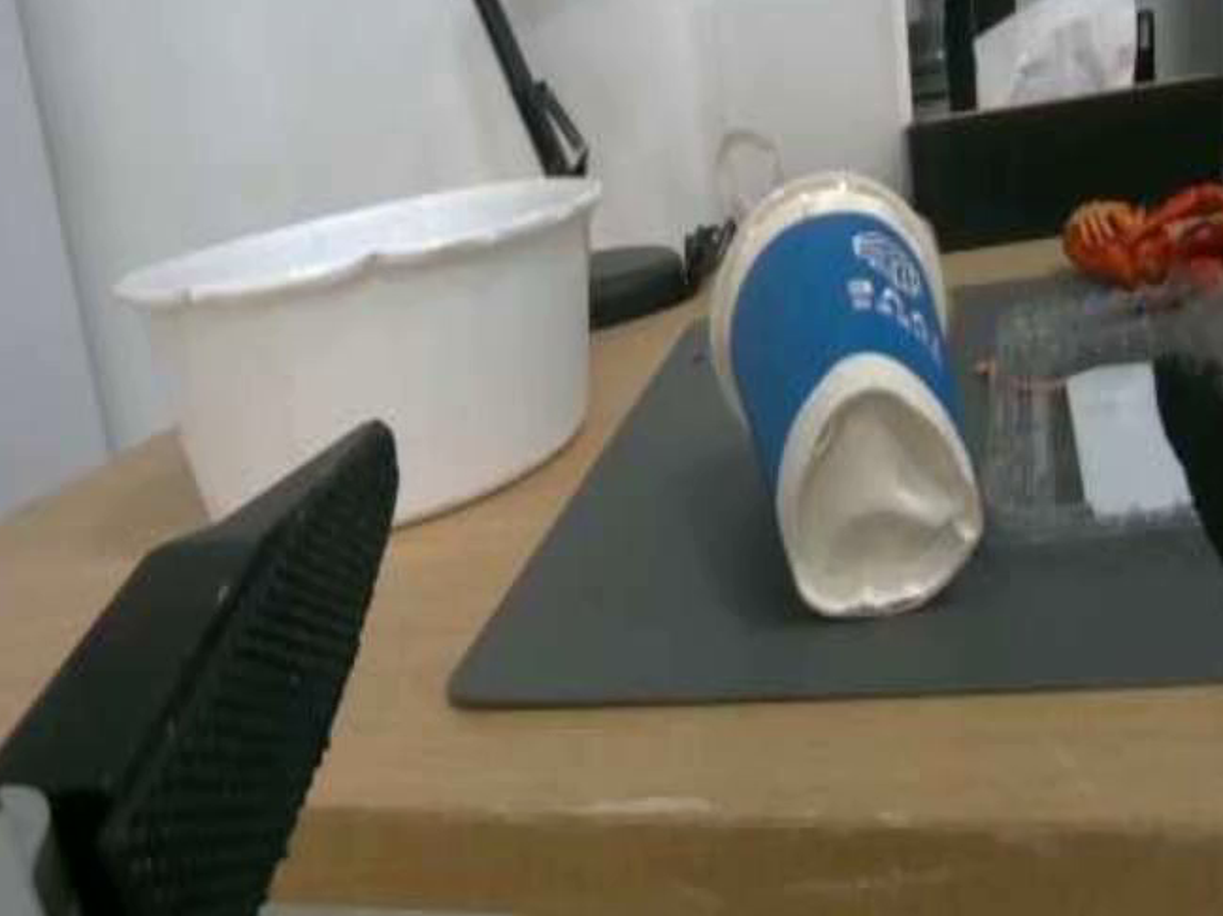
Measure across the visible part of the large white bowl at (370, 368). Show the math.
True span: about 18.2 cm
Endpoints: (180, 416), (587, 314)
Apparent span = sqrt((587 - 180)^2 + (416 - 314)^2) = 420 px
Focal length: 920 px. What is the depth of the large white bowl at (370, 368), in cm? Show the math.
Depth = focal length * true span / apparent span = 920 * 18.2 / 420 = 39.9 cm
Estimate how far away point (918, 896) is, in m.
0.205
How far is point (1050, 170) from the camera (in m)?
0.698
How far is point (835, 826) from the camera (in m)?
0.208
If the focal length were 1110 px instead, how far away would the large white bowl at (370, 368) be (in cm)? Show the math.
Depth = focal length * true span / apparent span = 1110 * 18.2 / 420 = 48.1 cm
